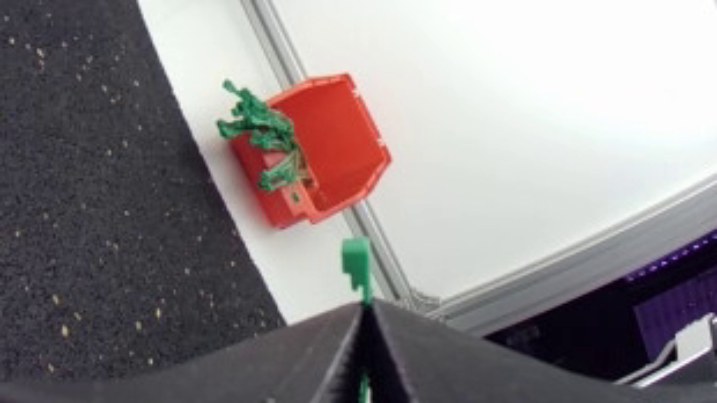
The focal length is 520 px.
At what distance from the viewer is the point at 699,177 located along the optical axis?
2.496 ft

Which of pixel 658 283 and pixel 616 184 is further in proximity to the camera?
pixel 658 283

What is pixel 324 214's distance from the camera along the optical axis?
577mm

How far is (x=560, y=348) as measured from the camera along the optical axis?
2.174 metres

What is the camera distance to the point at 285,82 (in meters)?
0.846

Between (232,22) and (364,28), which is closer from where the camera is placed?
(232,22)

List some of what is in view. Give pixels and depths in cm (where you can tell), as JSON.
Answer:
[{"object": "red box", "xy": [329, 140], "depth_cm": 74.9}, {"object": "green cable tie", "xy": [355, 262]}]

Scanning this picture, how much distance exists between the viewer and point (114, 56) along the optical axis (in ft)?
1.395

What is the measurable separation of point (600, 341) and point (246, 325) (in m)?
2.238

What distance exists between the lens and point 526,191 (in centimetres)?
83.2

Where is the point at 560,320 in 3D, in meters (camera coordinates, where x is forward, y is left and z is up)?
(2.185, -0.900, -0.542)

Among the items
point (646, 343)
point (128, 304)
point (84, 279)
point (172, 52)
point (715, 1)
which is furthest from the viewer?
point (646, 343)

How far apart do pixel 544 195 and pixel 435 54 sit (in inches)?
11.50

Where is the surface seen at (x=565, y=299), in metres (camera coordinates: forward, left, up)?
(0.823, -0.346, -0.168)

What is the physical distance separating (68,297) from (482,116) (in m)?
0.685

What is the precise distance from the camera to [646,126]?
76.5 cm

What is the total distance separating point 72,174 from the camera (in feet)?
1.086

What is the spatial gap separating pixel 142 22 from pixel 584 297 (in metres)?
2.228
